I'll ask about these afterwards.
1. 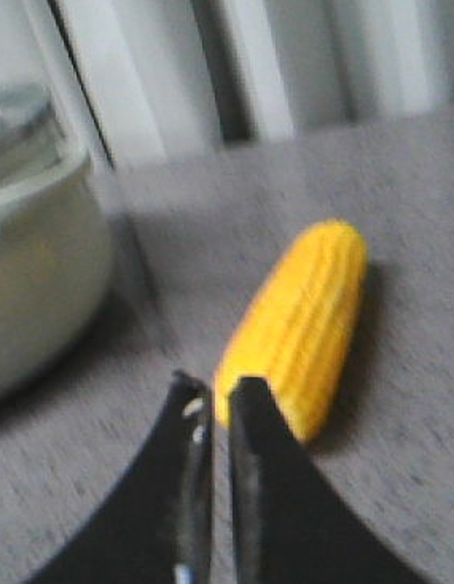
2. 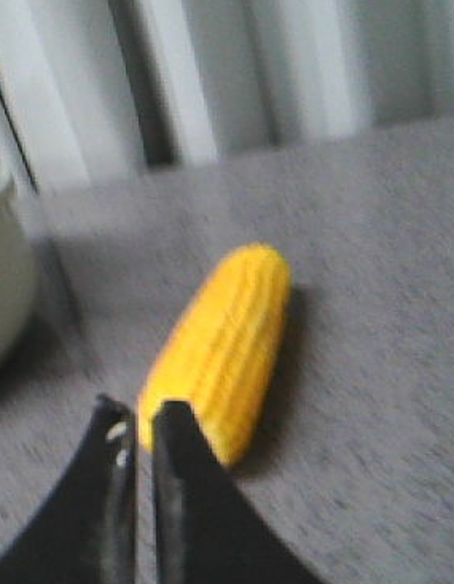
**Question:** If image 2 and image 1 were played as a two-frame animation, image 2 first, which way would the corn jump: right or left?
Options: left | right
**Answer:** right

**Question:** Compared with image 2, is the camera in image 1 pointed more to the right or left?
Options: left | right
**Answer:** left

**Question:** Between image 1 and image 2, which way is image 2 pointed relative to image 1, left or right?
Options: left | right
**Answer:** right

